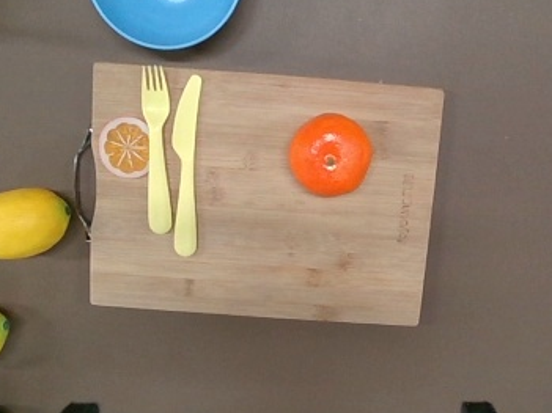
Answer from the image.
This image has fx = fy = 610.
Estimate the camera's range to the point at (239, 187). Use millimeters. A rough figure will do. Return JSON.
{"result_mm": 592}
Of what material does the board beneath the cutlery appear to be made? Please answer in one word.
Wood
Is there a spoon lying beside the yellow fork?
No, there is no spoon beside the yellow fork.
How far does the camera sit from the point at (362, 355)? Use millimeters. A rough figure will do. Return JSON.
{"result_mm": 631}
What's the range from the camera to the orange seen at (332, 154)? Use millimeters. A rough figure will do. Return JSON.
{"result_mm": 528}
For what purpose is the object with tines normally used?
Picking up and eating food
